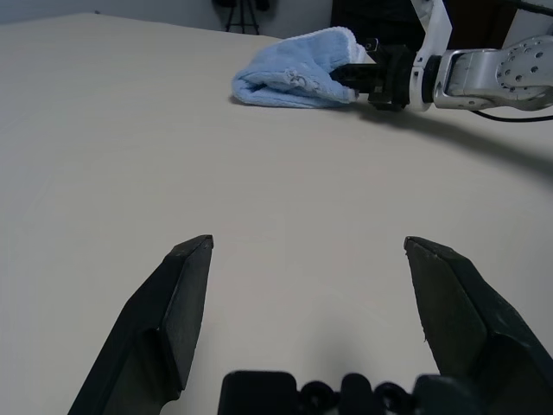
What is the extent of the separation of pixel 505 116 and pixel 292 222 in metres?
0.380

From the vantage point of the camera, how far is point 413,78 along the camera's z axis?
14.60 inches

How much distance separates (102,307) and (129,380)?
0.149 metres

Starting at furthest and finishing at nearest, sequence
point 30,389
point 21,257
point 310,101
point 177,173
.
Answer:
1. point 310,101
2. point 177,173
3. point 21,257
4. point 30,389

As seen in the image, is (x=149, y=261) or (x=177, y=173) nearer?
(x=149, y=261)

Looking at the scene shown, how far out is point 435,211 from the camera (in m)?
0.278

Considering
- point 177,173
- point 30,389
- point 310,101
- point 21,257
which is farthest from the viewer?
point 310,101

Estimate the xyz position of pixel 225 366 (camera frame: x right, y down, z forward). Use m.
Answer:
(-0.026, 0.078, 0.171)

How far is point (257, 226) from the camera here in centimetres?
25.7

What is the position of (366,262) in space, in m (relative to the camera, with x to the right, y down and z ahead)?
(0.061, 0.035, 0.230)

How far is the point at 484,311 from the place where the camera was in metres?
0.076

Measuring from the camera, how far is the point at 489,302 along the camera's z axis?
7.9 cm

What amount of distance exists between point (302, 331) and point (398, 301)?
0.208ft

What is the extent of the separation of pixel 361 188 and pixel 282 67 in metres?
0.224

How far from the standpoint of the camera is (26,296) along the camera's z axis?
0.654 ft

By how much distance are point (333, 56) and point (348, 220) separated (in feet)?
0.914

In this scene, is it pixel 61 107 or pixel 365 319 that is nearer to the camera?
pixel 365 319

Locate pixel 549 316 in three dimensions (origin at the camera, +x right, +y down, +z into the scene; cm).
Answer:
(16.1, 6.2, 20.0)

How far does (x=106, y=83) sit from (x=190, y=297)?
0.520m

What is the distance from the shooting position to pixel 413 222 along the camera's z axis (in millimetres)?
266

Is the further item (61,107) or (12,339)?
(61,107)

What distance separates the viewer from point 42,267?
21.8 cm

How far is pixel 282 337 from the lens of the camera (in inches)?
7.26
